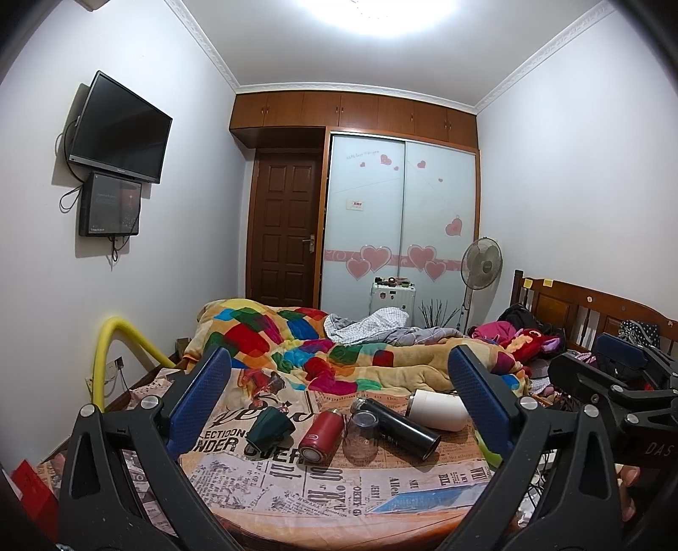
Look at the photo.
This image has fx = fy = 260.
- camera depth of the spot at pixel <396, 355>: 97.1 centimeters
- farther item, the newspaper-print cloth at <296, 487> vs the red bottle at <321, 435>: the red bottle
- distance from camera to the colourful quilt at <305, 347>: 108.3 centimeters
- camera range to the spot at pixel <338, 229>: 236.7 centimeters
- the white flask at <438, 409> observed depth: 47.0 centimeters
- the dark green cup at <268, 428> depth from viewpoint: 41.9 centimeters
